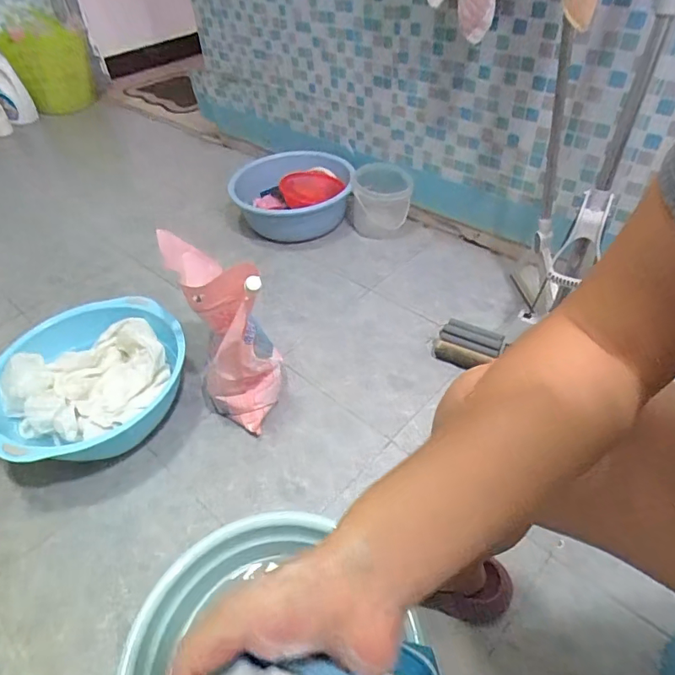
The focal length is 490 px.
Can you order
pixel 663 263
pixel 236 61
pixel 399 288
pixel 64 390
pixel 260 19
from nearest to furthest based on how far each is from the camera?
pixel 663 263 → pixel 64 390 → pixel 399 288 → pixel 260 19 → pixel 236 61

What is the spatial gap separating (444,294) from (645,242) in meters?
0.917

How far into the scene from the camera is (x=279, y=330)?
1.079m

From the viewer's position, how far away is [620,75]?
0.868 meters

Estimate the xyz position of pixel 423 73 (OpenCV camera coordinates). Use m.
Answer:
(0.198, -0.609, 1.138)

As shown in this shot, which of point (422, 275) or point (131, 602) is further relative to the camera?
point (422, 275)

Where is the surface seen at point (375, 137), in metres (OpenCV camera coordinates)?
(0.106, -0.554, 1.366)

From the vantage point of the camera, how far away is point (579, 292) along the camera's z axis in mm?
304

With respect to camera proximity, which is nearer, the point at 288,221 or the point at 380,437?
the point at 380,437

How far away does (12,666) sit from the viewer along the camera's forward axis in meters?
0.666

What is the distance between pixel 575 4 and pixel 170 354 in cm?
88.1

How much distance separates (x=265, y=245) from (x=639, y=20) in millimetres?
924

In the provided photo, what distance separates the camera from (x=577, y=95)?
36.57 inches

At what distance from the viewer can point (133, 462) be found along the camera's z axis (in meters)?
0.880

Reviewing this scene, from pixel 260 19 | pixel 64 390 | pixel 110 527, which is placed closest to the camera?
pixel 110 527

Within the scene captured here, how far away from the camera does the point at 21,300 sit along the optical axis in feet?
4.139

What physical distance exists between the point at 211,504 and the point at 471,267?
0.821 meters

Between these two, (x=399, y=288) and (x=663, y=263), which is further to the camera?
(x=399, y=288)

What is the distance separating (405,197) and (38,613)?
3.774 feet

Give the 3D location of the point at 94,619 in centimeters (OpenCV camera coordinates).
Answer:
(-34.8, 40.5, 70.7)

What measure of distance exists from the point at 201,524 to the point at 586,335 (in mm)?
693

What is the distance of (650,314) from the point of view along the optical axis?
11.05 inches

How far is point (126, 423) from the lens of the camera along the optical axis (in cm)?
83.1
